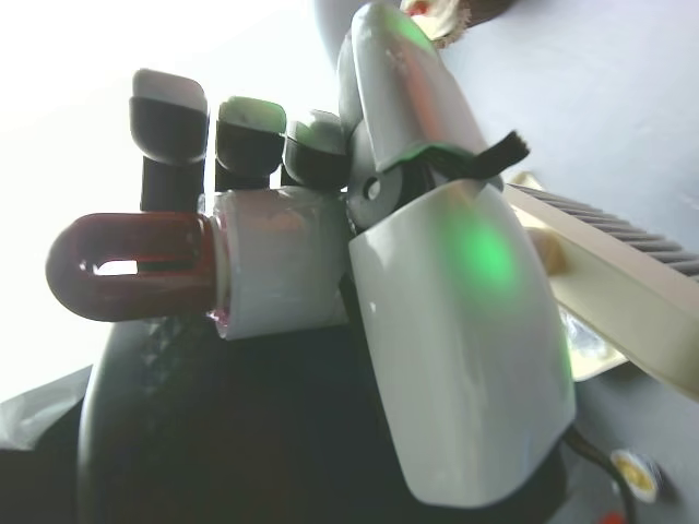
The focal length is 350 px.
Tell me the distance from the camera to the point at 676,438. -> The camera is 25.5 cm from the point at 676,438.
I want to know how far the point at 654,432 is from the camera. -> 27.3 cm from the camera.
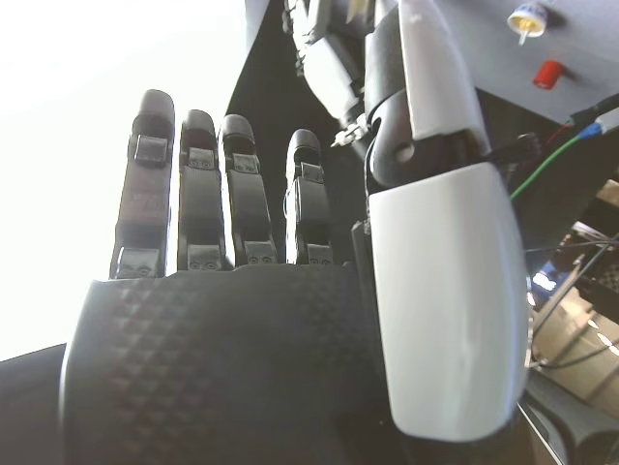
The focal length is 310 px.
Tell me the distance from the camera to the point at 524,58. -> The camera is 45.1 cm from the point at 524,58.
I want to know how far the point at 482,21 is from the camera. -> 41.5 cm from the camera.
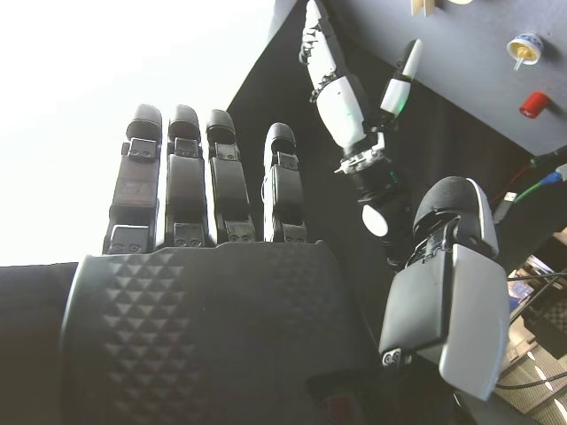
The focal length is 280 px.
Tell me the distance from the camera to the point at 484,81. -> The camera is 50.1 cm from the point at 484,81.
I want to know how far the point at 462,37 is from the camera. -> 43.3 cm from the camera.
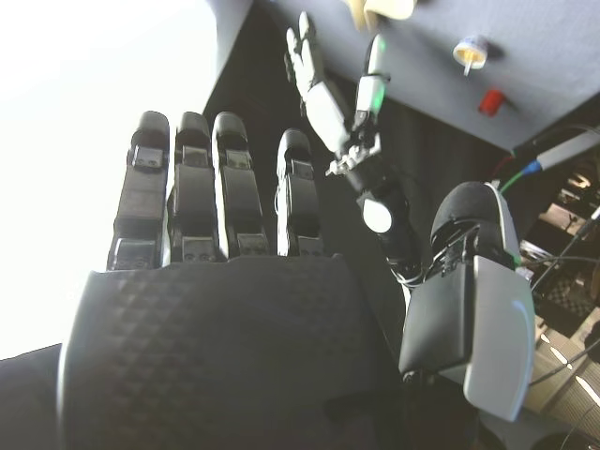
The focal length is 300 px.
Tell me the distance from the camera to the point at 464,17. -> The camera is 34.2 cm from the point at 464,17.
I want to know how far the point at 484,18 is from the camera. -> 32.6 cm from the camera.
